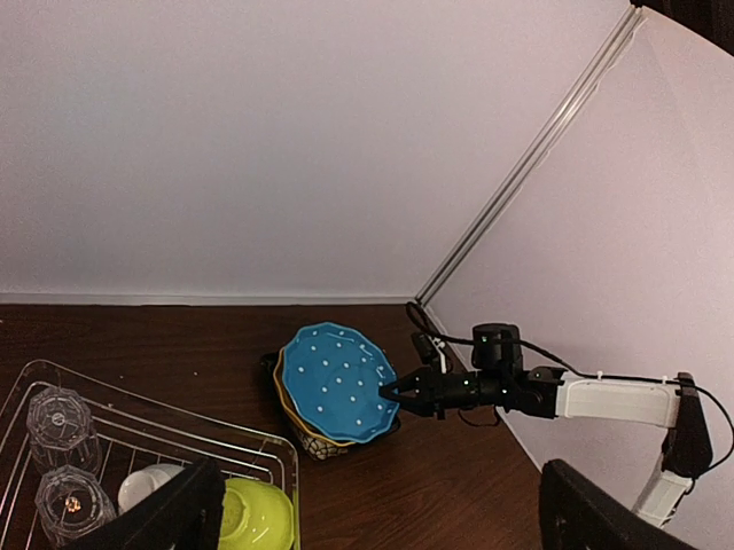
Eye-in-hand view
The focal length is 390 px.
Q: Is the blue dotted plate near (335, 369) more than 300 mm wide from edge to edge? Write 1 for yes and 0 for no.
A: 0
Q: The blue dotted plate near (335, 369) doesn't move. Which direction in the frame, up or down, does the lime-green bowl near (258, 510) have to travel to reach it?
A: up
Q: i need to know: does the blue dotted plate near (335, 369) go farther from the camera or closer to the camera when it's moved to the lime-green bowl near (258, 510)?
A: closer
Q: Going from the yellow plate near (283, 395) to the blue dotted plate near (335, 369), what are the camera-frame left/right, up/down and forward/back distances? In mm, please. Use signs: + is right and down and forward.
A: (64, -21, 84)
